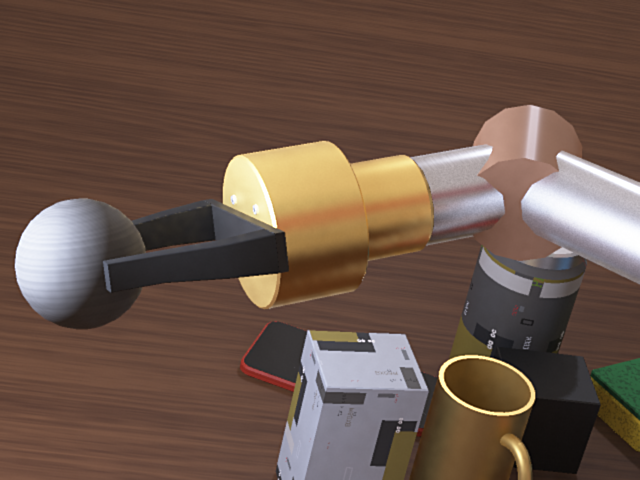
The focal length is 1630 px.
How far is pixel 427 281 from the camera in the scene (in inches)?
57.05

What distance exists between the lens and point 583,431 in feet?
4.023

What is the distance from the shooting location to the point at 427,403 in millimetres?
1277

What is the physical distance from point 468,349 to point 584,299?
0.224 m

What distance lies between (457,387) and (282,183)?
0.377m

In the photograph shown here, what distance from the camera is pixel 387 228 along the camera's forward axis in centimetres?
86.6

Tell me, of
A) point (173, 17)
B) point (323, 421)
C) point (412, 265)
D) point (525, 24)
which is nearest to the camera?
point (323, 421)

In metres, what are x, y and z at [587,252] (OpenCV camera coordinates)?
(0.141, 0.007, 0.861)

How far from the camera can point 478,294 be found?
127.0 cm

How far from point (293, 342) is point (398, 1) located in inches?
31.06

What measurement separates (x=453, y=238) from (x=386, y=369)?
21.5 centimetres

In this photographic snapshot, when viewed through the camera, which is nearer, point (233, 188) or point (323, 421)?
point (233, 188)

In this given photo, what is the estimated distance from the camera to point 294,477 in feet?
3.709

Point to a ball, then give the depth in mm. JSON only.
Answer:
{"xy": [76, 263], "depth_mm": 799}

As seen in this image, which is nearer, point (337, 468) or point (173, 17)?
point (337, 468)

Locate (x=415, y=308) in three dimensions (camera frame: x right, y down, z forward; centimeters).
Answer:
(8.3, 5.9, 140.7)

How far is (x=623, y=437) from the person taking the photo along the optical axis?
1297 mm

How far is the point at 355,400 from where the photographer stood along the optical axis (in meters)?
1.077
